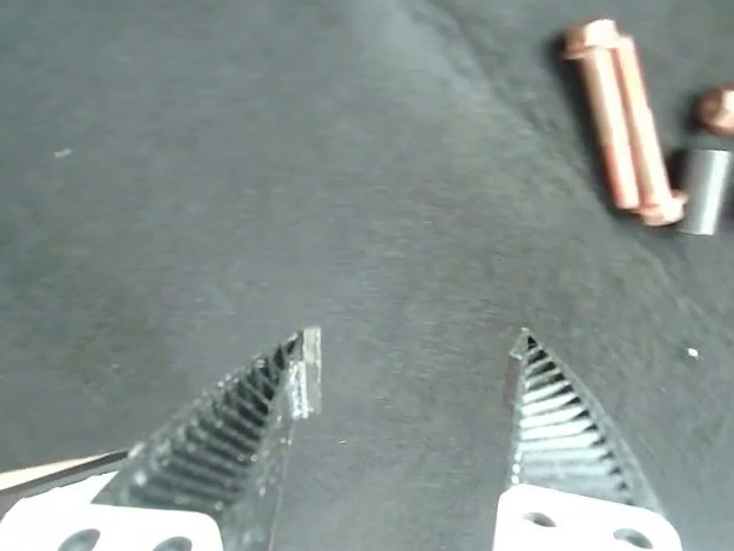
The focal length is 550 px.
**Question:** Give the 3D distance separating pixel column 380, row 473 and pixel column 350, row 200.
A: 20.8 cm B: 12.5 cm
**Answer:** B

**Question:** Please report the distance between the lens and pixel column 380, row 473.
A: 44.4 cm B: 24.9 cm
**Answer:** B

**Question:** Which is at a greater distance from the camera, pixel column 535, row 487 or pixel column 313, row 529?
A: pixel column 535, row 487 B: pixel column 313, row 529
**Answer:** B

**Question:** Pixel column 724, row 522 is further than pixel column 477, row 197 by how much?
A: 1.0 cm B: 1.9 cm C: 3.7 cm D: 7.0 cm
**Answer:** D

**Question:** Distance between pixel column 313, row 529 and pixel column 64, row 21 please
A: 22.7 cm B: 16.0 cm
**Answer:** A

